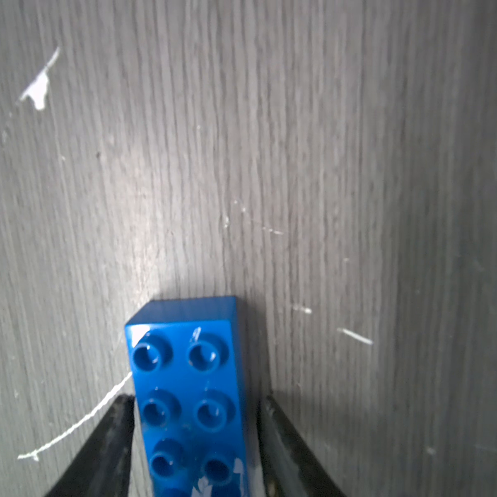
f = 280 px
Camera distance of the small blue brick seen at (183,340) (inches)? About 3.0 inches from the camera.
Could you tell me how far to the left or right the small blue brick is from the fingers (inches)? I'd say 0.3 inches to the left.
Would the jaws have to travel up or down in the wrist-cam image to be aimed directly at the small blue brick? The answer is up.
